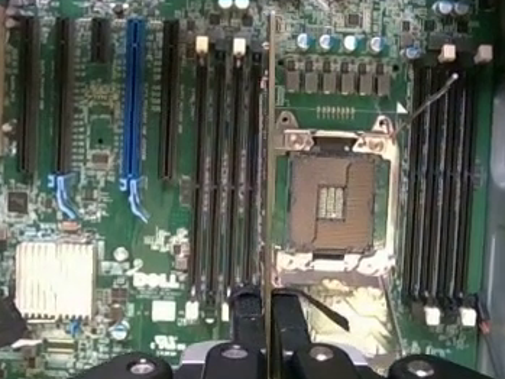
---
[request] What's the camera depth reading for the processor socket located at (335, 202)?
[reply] 33.4 cm
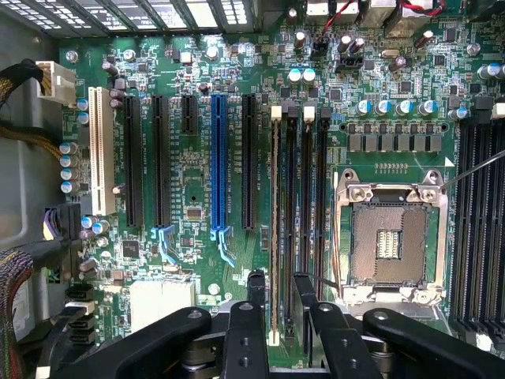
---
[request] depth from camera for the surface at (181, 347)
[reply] 9.1 cm
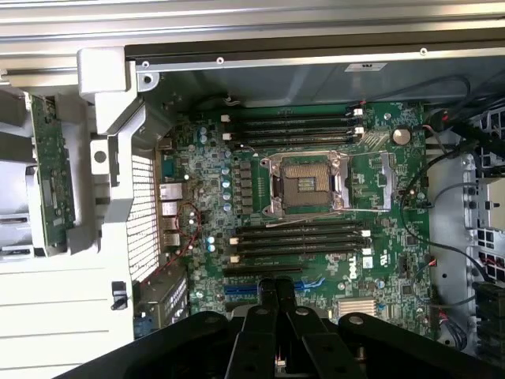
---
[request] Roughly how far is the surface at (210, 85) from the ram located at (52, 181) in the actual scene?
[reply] 19.1 cm
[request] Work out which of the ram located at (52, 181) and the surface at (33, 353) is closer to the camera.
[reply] the ram located at (52, 181)
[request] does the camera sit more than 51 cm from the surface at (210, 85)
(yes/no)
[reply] no
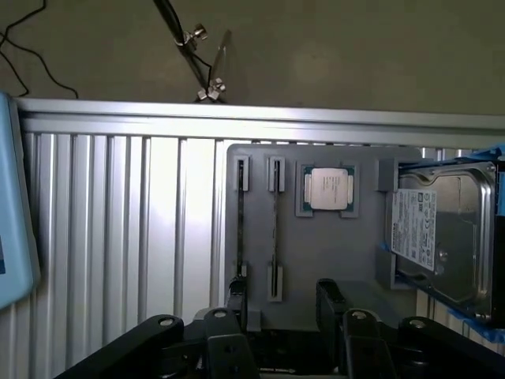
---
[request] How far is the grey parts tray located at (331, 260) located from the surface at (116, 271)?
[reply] 23.3 cm
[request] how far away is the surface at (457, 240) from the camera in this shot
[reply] 20.7 cm
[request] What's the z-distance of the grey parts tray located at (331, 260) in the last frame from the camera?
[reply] 32.8 cm
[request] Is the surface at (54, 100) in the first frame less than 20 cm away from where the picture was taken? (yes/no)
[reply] no
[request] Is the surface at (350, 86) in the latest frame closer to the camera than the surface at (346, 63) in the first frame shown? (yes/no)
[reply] no
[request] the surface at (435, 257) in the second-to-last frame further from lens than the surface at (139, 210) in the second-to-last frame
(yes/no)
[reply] yes
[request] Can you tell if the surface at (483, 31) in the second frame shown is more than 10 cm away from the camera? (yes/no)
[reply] yes
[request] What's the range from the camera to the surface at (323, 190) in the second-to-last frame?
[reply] 35.6 cm
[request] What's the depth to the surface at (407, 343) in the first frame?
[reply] 34.7 cm
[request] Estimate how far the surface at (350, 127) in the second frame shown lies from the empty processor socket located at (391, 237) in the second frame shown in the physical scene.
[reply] 8.0 cm
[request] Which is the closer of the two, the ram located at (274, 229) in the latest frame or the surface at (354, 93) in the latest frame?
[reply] the ram located at (274, 229) in the latest frame
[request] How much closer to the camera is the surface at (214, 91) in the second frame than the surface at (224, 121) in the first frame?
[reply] 11.1 cm
